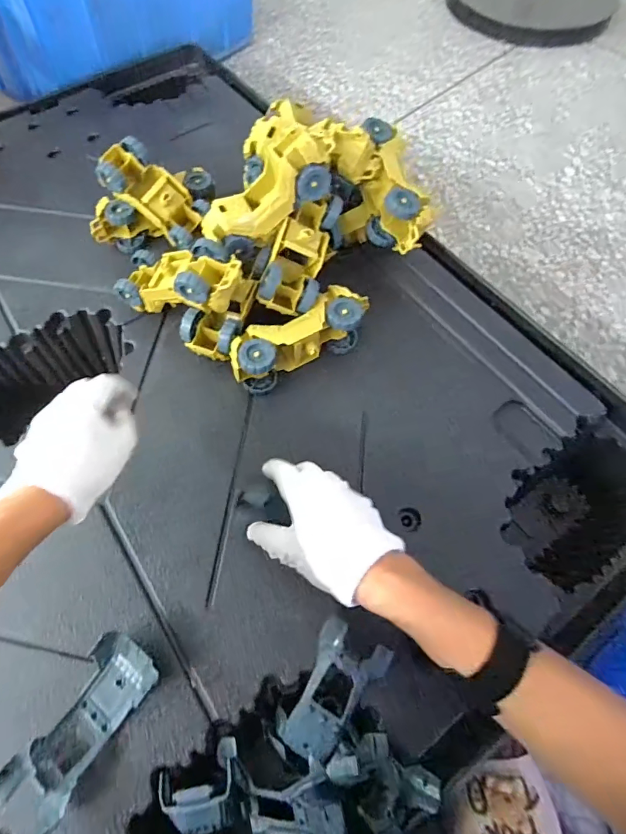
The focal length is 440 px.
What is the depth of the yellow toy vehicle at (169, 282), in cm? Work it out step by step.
Edges: (114, 286), (250, 283)
Physical size: about 15.7 cm
Size in pixels = sqrt((250 - 114)^2 + (286 - 283)^2) = 136 px
Distance from the camera = focal length * physical size / size in pixels = 440 * 15.7 / 136 = 50.8 cm
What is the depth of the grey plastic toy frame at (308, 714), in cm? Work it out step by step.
Edges: (384, 647), (309, 765)
Physical size: about 12.0 cm
Size in pixels = sqrt((384 - 309)^2 + (765 - 647)^2) = 140 px
Distance from the camera = focal length * physical size / size in pixels = 440 * 12.0 / 140 = 37.7 cm
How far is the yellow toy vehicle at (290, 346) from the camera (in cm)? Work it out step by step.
Edges: (232, 371), (368, 300)
Physical size: about 17.8 cm
Size in pixels = sqrt((368 - 232)^2 + (371 - 300)^2) = 153 px
Distance from the camera = focal length * physical size / size in pixels = 440 * 17.8 / 153 = 51.2 cm
